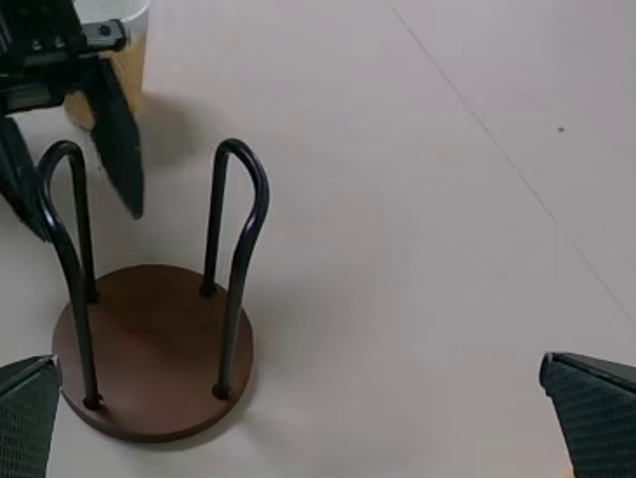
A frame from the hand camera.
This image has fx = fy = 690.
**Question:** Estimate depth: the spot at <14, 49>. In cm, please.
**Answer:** Its depth is about 27.2 cm.

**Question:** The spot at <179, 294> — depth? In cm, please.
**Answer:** 36.4 cm or so.

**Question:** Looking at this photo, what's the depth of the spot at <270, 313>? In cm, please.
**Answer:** The depth is 37.7 cm.

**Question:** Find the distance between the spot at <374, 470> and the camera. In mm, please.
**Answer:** About 331 mm.

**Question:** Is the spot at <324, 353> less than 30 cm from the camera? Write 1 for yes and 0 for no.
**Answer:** 0

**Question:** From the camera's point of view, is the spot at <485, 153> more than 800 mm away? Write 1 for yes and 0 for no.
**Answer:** 0

